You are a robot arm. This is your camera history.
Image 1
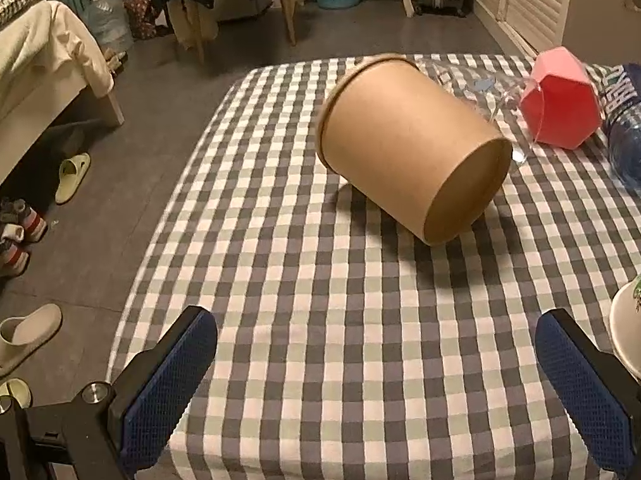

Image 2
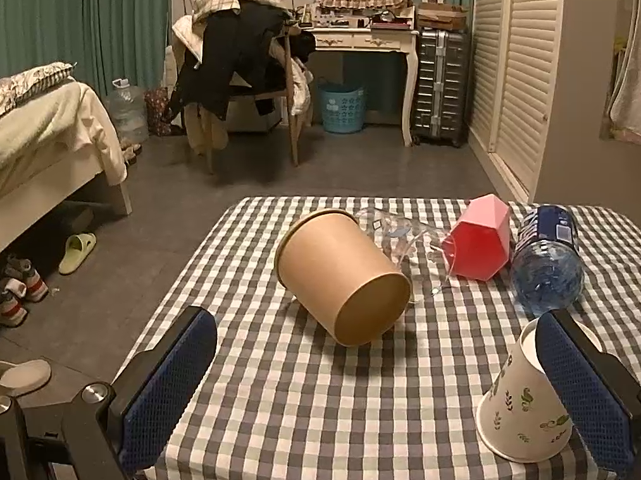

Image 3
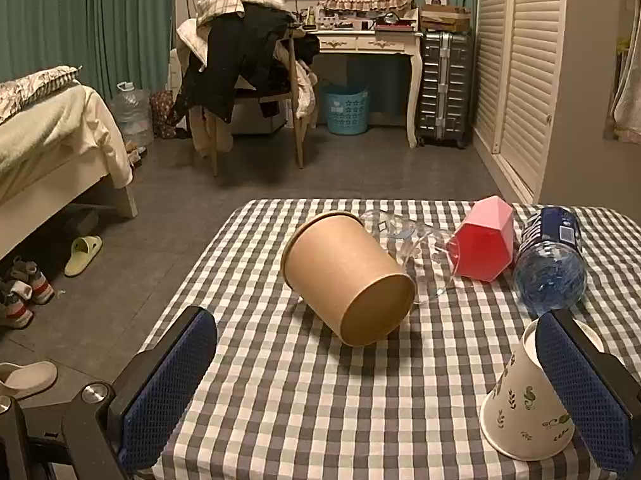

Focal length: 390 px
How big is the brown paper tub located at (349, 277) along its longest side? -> I'd say 117mm.
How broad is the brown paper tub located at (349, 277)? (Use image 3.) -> 75mm
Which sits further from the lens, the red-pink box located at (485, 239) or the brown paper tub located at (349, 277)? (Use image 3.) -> The red-pink box, by depth.
